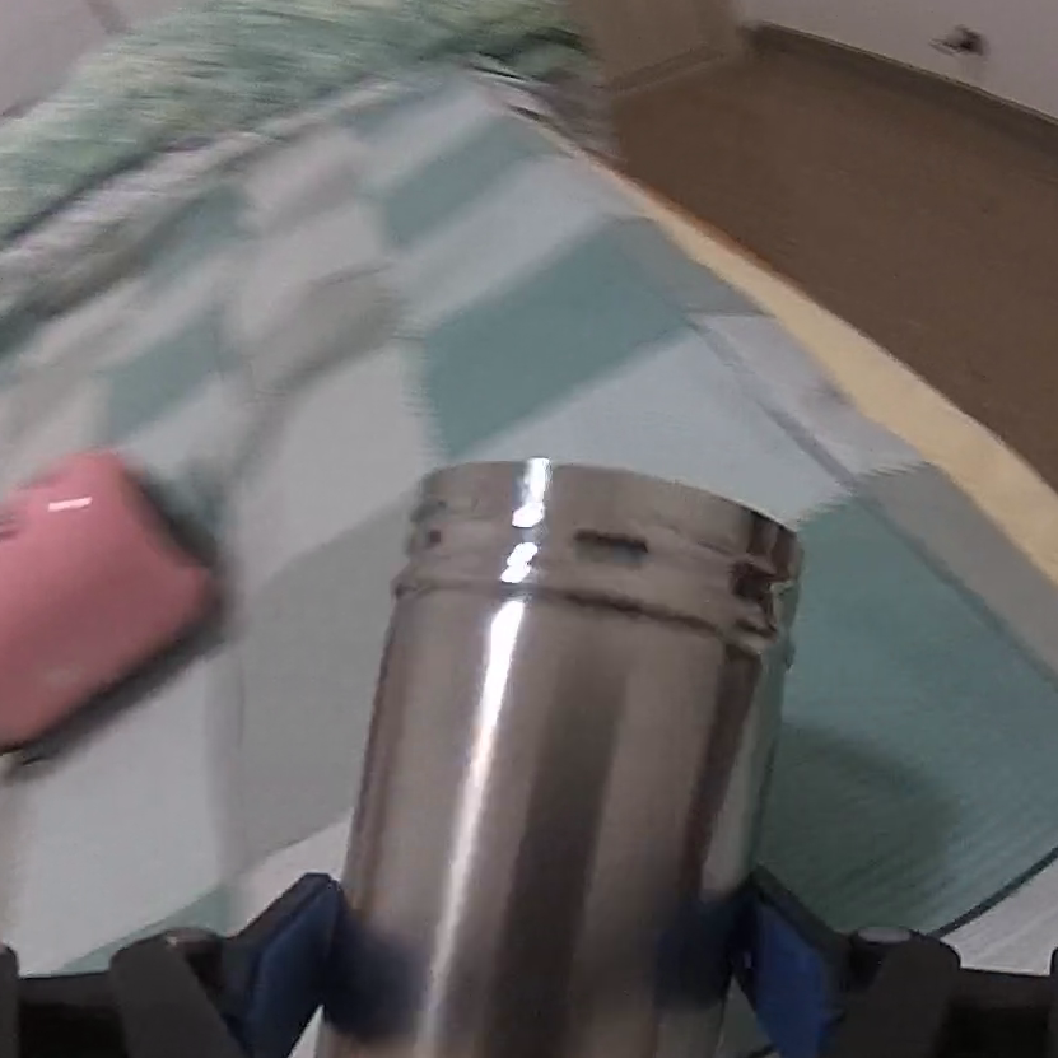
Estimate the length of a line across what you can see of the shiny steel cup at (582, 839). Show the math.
Physical span ≈ 4.9 cm
Edge pixels: (358, 798), (746, 870)
Span in the image = sqrt((746 - 358)^2 + (870 - 798)^2) = 395 px
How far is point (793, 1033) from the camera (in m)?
0.10
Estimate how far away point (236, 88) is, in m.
0.67
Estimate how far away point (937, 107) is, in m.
1.37
